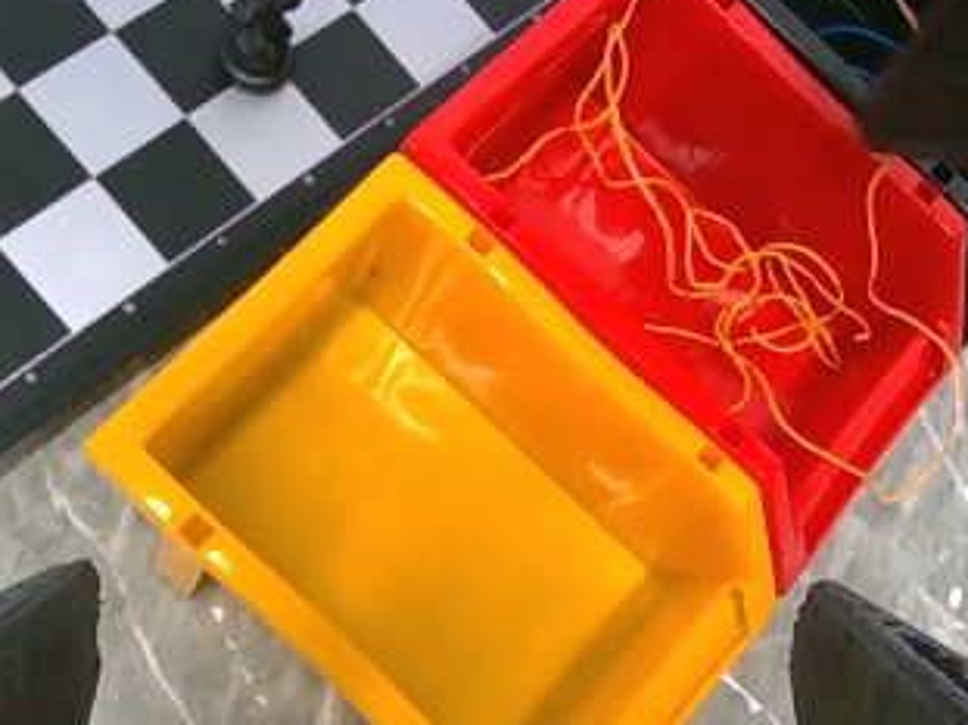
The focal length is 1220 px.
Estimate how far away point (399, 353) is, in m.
0.403
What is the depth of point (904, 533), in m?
0.445
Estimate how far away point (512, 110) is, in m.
0.376
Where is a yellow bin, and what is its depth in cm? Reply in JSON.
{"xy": [393, 449], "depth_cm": 39.6}
